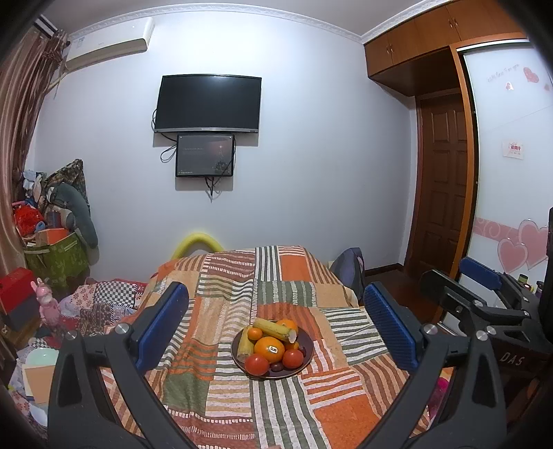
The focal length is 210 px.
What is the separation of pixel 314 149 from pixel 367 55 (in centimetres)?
125.4

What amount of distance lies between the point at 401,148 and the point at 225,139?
1.757 meters

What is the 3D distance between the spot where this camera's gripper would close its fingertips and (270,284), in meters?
0.630

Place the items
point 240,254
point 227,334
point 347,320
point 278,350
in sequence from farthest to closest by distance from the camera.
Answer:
1. point 240,254
2. point 347,320
3. point 227,334
4. point 278,350

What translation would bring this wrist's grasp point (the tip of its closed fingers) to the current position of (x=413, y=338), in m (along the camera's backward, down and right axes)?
(0.071, 0.009, 0.051)

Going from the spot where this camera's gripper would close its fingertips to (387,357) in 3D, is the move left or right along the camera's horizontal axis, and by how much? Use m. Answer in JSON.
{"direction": "right", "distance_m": 0.263}

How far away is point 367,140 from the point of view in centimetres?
171.9

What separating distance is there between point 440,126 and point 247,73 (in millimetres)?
1878

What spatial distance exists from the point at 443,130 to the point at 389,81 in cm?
72.4

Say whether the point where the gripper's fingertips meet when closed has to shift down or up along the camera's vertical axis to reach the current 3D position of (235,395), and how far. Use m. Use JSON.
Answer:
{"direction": "down", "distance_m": 0.296}

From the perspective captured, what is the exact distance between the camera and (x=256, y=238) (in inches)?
63.45

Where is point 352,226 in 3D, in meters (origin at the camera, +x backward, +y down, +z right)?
(-1.859, 0.029, 0.684)

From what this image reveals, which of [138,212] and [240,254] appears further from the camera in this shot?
[138,212]

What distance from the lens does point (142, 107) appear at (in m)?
1.133

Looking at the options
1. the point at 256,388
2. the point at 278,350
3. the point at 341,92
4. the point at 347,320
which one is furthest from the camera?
the point at 341,92

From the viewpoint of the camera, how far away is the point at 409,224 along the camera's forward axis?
6.705ft

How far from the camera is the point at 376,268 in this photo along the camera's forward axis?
2.100 m

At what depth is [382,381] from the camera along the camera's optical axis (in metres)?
0.313

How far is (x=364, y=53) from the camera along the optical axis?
4.951ft

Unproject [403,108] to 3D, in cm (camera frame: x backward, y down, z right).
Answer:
(-178.0, -125.3, 137.2)

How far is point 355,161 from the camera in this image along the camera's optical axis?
1.725 meters

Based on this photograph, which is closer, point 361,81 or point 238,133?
point 238,133

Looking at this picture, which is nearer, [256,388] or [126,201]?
[256,388]

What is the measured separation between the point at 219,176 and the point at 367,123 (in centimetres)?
140.5

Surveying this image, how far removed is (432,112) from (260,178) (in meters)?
1.924

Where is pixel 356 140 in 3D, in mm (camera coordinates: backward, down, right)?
(-1686, -723, 694)

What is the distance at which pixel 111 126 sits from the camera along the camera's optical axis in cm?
108.3
